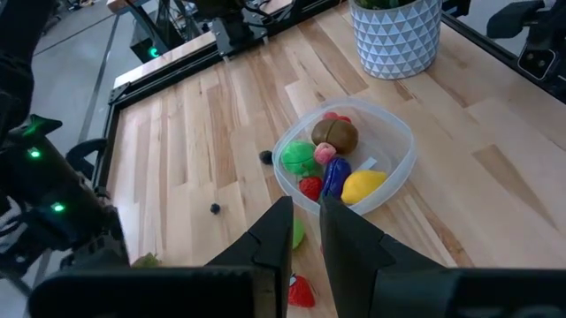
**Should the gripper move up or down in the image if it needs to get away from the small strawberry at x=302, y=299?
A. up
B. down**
A.

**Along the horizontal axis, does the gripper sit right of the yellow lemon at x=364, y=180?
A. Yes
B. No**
B.

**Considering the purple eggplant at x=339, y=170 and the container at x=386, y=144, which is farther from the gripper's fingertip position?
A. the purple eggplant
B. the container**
B.

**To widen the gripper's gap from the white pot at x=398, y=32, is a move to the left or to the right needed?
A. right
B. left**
B.

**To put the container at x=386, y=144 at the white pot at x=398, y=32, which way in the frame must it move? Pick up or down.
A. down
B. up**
B.

